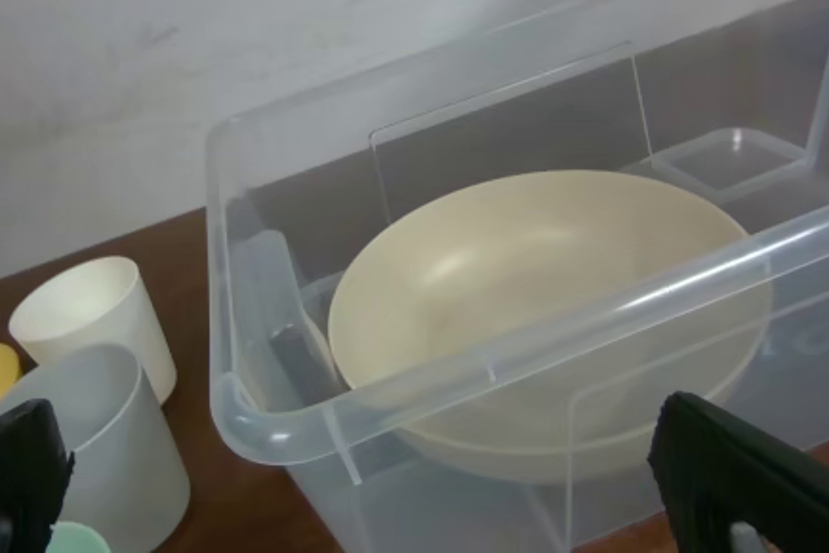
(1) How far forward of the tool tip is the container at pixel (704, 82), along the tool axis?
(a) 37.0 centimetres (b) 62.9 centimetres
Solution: (a)
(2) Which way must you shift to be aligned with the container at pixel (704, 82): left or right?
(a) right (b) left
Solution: (a)
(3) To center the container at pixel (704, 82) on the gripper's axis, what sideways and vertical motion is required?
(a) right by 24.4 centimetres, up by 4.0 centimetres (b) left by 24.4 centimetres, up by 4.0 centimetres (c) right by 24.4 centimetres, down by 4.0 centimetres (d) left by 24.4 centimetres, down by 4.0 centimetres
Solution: (c)
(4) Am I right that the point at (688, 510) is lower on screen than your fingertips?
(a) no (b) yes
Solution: (b)
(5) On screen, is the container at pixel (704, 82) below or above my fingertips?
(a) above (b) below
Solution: (a)
